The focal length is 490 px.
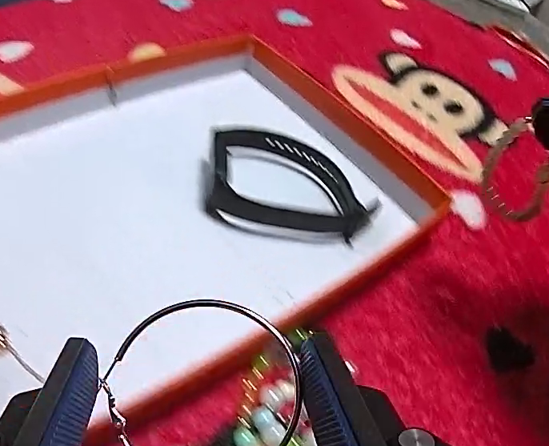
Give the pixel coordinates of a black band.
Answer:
(283, 186)

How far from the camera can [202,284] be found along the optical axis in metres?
0.23

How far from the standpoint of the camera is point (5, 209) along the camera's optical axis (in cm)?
22.8

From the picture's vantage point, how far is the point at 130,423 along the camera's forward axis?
17.2 cm

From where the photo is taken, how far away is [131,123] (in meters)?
0.29

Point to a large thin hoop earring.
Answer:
(211, 391)

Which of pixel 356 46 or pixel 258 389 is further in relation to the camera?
pixel 356 46

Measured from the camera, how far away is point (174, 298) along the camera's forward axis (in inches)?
8.67

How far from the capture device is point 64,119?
279 millimetres

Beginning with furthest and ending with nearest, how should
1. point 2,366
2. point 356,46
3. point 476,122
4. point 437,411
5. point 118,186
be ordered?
point 356,46 → point 476,122 → point 118,186 → point 437,411 → point 2,366

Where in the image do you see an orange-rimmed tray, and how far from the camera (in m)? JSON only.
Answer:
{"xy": [132, 209], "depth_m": 0.248}

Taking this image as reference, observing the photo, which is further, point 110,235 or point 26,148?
point 26,148

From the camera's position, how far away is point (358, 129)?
307mm

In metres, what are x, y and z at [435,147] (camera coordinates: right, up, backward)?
(0.123, 0.056, -0.355)

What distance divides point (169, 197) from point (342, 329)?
0.11 metres

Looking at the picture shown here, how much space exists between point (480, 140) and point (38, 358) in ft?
1.15

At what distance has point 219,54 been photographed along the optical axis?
1.097 ft

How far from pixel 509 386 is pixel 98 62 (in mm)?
343

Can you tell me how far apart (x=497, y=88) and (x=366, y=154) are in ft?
0.74

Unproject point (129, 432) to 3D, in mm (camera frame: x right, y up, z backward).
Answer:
(-55, -83, -175)
